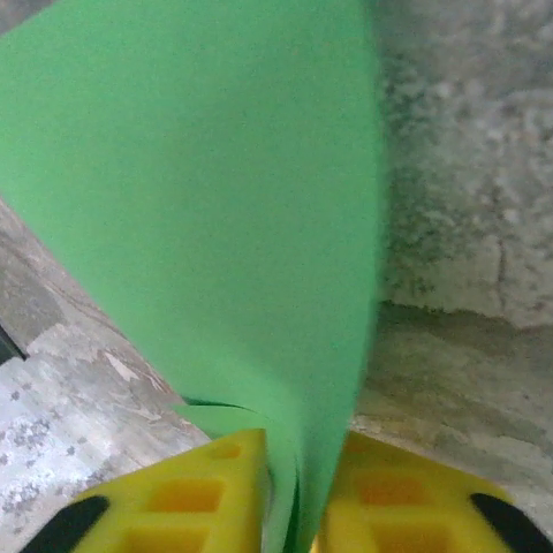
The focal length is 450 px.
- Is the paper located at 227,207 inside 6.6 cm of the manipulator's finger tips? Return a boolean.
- True
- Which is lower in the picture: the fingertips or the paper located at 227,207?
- The fingertips
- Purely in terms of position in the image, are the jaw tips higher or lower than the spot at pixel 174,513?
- Higher
